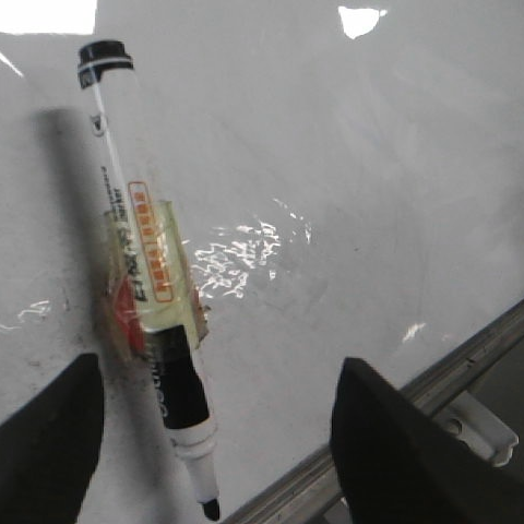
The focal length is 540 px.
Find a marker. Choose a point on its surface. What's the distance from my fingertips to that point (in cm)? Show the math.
Where the fingertips would meet: at (221, 393), depth ≈ 11.6 cm
Marker: at (141, 218), depth ≈ 14.2 cm
Forward = object depth − fingertip depth = 14.2 − 11.6 = 2.6 cm
Right of the fingertips ≈ -2.1 cm
Down from the fingertips ≈ -3.9 cm
Distance = √(forward² + right² + down²) = √(2.6² + (-2.1)² + (-3.9)²) = 5.1 cm
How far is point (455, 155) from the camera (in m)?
0.305
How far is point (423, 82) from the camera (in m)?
0.292
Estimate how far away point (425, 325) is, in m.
0.261
